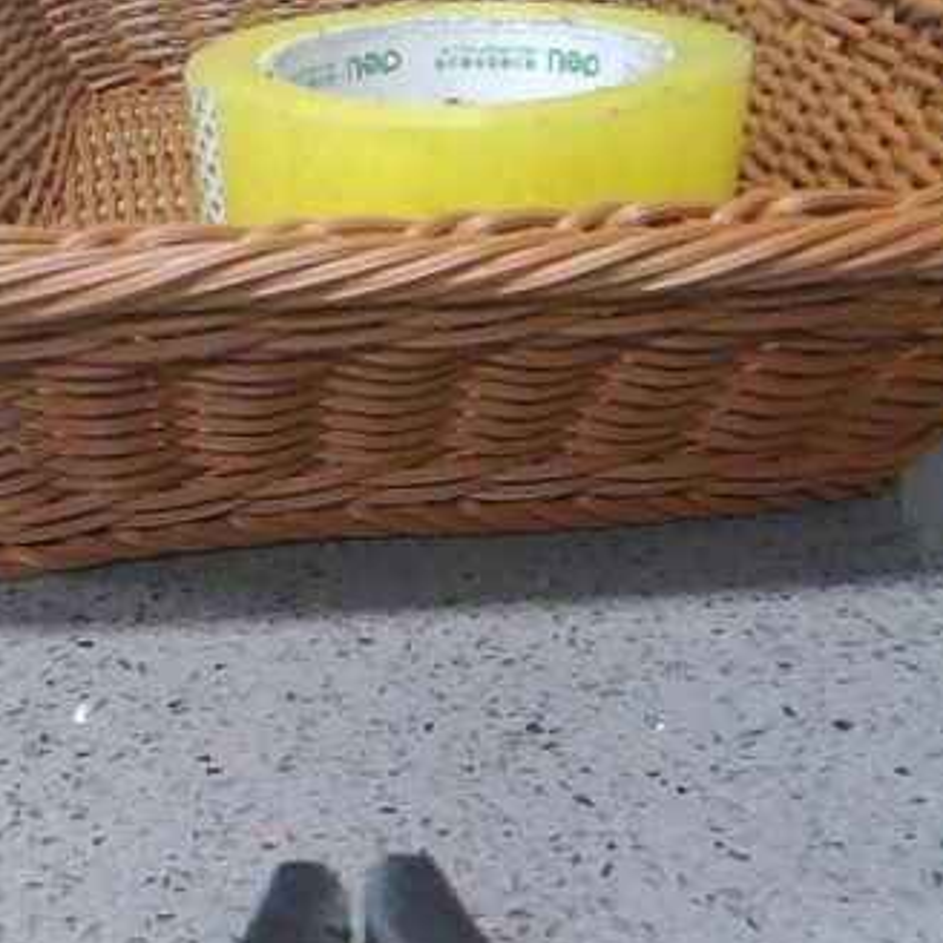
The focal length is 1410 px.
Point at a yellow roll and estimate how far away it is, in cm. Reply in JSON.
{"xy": [409, 110], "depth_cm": 24.4}
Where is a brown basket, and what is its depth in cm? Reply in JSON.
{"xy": [682, 346], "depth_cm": 21.2}
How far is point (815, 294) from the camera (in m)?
0.203
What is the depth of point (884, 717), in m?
0.211
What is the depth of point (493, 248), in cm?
19.1
